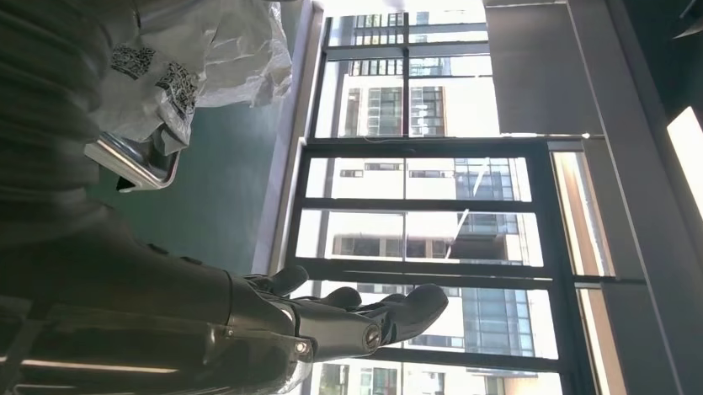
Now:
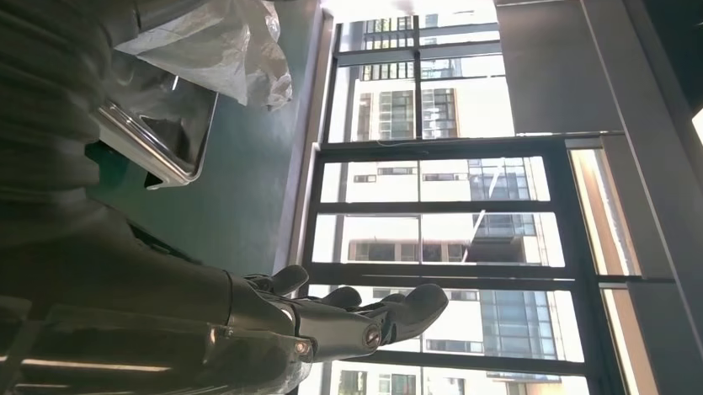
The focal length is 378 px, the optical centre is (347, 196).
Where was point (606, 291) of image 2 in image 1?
[582, 291]
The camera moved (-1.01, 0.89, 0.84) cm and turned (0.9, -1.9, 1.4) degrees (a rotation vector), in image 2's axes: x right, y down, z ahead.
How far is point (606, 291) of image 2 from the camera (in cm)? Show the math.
In image 1: (582, 291)
Lens distortion: small
Corrected for the turn = (582, 291) rotated by (-0.9, 1.9, -1.4) degrees = (603, 293)
Disparity in x = 603 - 606 = -3 px, too small to triangulate
Depth by eye ≈ 162.9 cm
